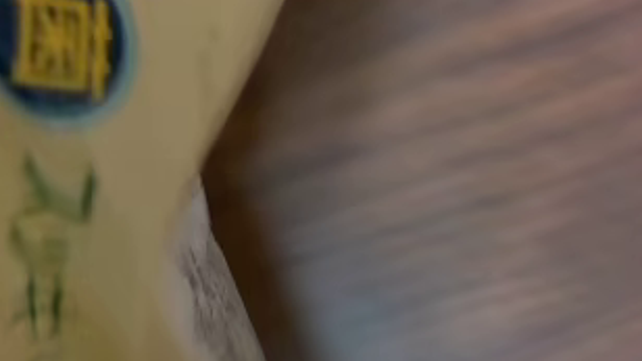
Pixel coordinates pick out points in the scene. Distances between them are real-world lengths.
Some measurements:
What is the Euclidean distance between the spot at [267, 337] and the spot at [542, 347]?
They're about 0.062 meters apart.
What is the Euclidean distance between the spot at [405, 245] and the spot at [436, 268]?
They're about 0.009 meters apart.
What is the Euclidean distance between the spot at [630, 272] and the spot at [624, 201]?
They're about 0.018 meters apart.
Distance of the spot at [436, 268] from the lens?
It's roughly 0.142 meters from the lens.
In this picture, how far from the camera is the spot at [542, 347]?
That's 0.156 meters.
What's the distance to the spot at [422, 44] from the camera position?
It's roughly 0.122 meters from the lens.
Quick one: depth of the spot at [630, 272]?
About 0.151 meters.
